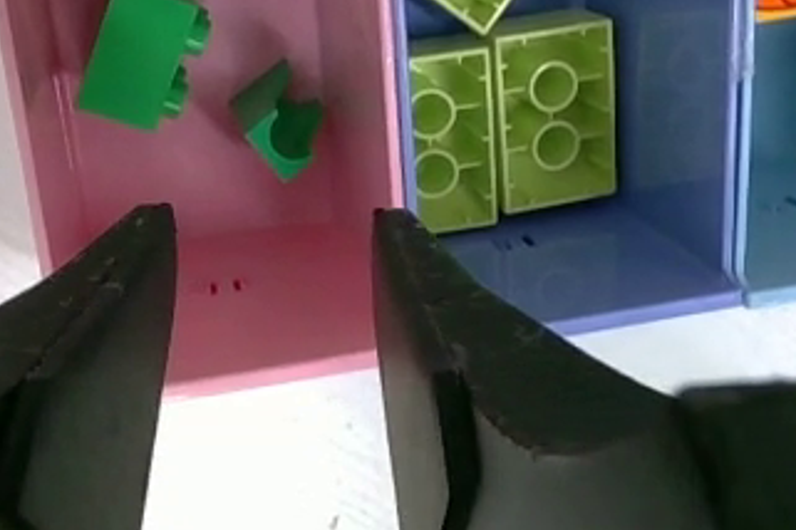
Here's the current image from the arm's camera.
Q1. Is a 3 cm forward movement of the gripper going to undershoot the small dark green lego near (135, 82) with the fingertips?
A1. yep

Q2. In this photo, is the small dark green lego near (135, 82) on the right or the left side of the gripper?
A2. left

